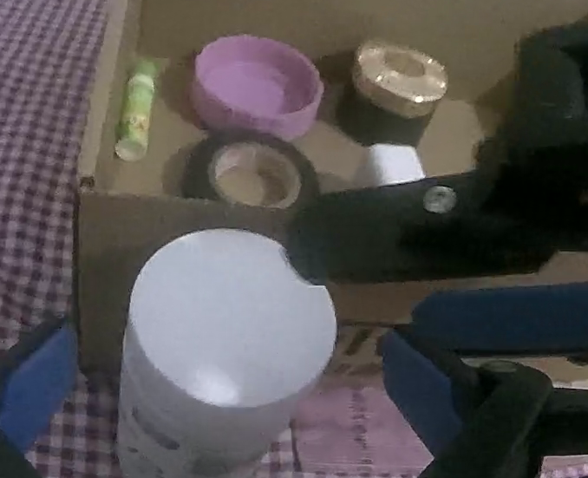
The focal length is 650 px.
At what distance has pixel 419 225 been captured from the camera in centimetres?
11.6

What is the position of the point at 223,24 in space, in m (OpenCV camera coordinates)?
(-0.039, -0.121, 0.354)

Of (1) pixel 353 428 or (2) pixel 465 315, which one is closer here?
(2) pixel 465 315

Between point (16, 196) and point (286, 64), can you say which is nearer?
point (16, 196)

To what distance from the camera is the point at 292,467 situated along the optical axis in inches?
9.64

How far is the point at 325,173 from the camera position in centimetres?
34.8

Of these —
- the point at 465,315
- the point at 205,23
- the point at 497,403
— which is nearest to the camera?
the point at 497,403

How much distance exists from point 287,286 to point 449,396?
0.05 meters

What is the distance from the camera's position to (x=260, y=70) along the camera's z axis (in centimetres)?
36.4

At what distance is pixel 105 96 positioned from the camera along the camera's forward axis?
0.617 ft

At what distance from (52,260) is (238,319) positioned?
162mm

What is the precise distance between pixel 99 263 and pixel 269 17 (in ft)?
0.73

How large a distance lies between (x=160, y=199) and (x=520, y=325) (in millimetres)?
97

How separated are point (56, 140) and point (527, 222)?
27.1cm

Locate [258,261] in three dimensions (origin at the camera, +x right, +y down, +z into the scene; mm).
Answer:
(-8, 5, 147)

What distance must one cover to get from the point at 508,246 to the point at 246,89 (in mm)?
269

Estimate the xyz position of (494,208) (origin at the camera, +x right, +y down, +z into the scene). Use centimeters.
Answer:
(3.3, -0.5, 10.4)

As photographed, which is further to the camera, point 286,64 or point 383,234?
point 286,64

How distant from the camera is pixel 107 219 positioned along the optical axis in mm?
167

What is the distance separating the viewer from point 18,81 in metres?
0.33

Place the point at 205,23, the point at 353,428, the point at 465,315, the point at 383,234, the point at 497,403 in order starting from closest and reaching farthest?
the point at 497,403
the point at 383,234
the point at 465,315
the point at 353,428
the point at 205,23

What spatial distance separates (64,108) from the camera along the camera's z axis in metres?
0.33

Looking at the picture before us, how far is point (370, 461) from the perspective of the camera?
25.5 cm
